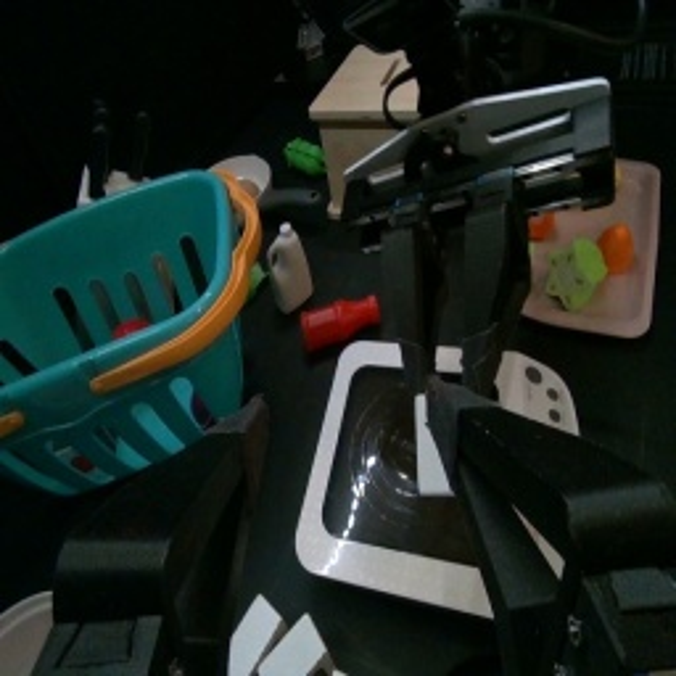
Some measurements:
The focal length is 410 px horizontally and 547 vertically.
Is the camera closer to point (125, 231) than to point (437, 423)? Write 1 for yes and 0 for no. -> 0
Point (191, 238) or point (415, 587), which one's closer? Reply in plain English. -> Point (415, 587) is in front.
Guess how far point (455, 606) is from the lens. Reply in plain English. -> 9.3 inches.
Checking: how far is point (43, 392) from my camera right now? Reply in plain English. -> It's about 10.3 inches away.
